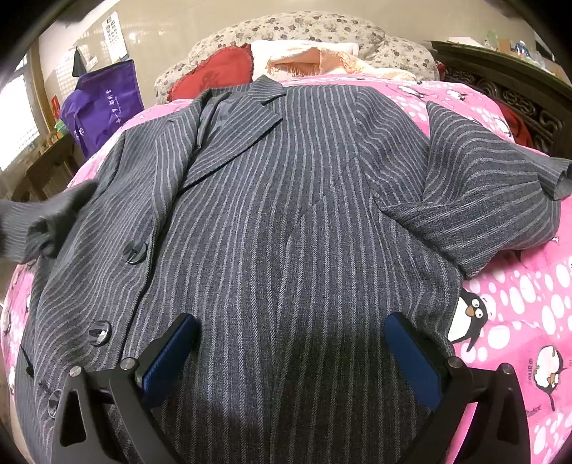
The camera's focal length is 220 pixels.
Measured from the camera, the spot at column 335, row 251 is 124mm away.
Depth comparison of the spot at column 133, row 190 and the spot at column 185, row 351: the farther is the spot at column 133, row 190.
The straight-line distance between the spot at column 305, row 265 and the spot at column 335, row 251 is 19mm.
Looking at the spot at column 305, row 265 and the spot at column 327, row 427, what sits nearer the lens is the spot at column 327, row 427.
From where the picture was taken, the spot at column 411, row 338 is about 76mm away.
